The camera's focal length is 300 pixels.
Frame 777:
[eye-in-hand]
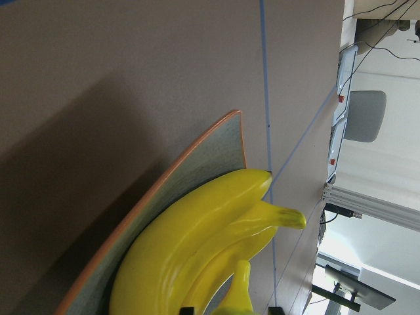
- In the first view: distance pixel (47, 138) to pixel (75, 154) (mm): 24
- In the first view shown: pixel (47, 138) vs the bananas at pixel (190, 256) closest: pixel (47, 138)
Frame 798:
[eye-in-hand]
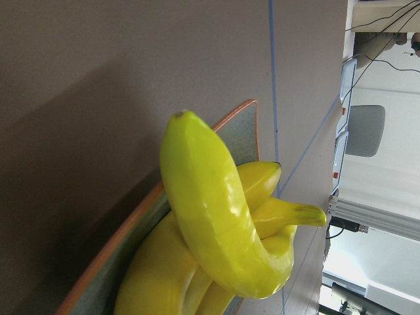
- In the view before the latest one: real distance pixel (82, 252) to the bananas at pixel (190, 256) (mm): 83
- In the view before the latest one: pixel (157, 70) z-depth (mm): 249
